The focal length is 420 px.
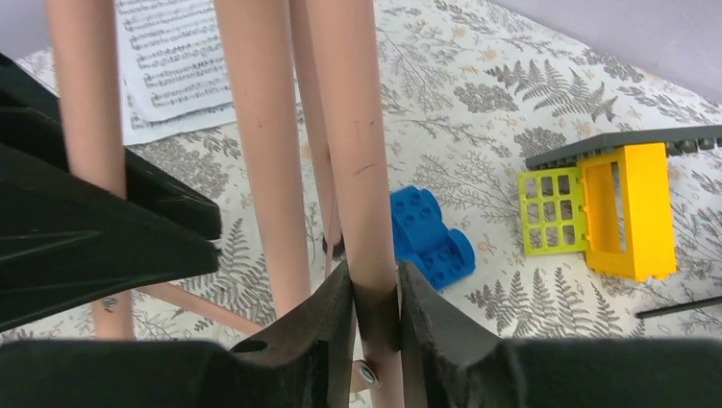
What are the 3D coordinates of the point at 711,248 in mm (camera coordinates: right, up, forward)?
(321, -40, 361)

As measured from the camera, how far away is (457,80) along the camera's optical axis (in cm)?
49.7

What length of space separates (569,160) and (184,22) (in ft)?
1.663

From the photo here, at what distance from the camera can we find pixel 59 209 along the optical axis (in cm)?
11.2

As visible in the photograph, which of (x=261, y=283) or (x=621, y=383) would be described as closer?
(x=621, y=383)

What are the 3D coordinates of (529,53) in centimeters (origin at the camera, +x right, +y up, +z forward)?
(21.6, 19.4, 53.0)

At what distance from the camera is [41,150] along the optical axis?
0.124m

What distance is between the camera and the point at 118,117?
116 millimetres

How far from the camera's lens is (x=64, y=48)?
3.83 inches

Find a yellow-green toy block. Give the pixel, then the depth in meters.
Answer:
[602, 209], 0.349 meters

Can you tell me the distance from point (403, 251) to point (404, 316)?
9.15 inches

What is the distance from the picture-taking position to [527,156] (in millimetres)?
426

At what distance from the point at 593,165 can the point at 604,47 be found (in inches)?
11.79

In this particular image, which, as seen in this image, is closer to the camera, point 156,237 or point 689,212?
point 156,237

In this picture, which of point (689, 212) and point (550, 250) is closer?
point (550, 250)

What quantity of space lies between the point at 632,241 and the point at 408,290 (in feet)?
0.850

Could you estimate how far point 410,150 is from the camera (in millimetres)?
432

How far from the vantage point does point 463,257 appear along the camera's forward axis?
33.5cm
